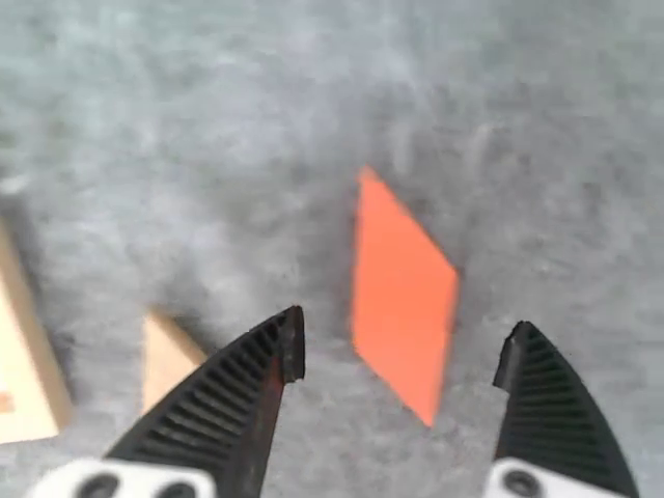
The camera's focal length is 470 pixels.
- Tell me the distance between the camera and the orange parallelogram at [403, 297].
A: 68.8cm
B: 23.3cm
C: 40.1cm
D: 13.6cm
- D
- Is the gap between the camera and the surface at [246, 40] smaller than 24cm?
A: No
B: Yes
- B
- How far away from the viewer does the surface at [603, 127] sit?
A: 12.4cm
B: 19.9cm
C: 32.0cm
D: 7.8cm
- A
